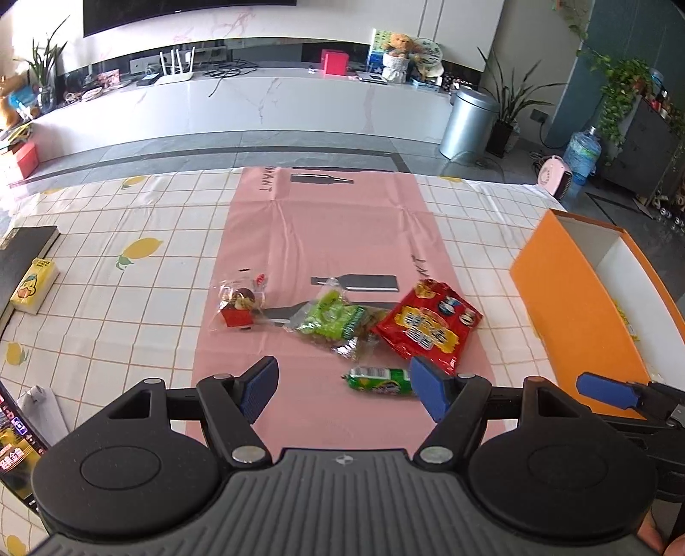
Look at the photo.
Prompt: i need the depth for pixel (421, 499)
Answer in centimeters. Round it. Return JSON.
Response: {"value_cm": 5}

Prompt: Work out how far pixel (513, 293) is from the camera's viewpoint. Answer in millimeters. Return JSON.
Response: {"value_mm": 388}

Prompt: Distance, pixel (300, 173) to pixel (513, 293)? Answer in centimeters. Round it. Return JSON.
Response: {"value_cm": 37}

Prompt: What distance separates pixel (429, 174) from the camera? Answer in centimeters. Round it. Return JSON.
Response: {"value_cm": 143}

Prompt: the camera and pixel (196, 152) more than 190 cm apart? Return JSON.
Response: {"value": false}

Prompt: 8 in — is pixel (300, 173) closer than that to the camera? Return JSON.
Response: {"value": false}

